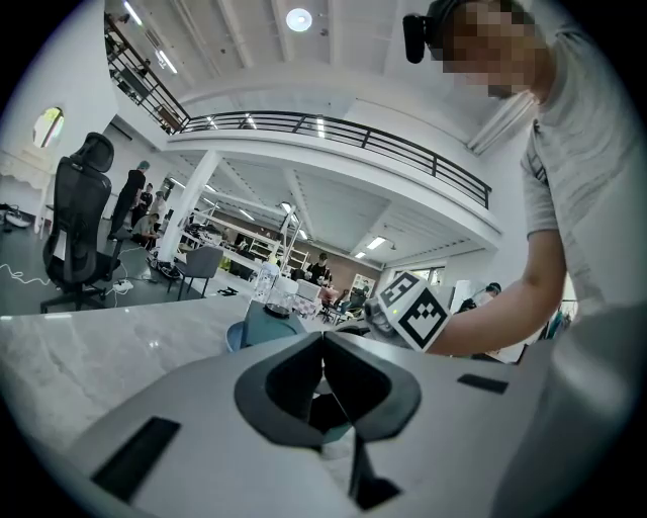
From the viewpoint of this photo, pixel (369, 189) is 79.6 inches away.
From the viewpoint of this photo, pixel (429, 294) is 5.6 inches away.
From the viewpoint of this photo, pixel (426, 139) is 87.7 inches away.
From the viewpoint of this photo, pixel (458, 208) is 68.4 inches away.
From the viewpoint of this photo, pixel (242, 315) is 20.4 inches away.
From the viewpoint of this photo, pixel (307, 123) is 91.7 inches away.
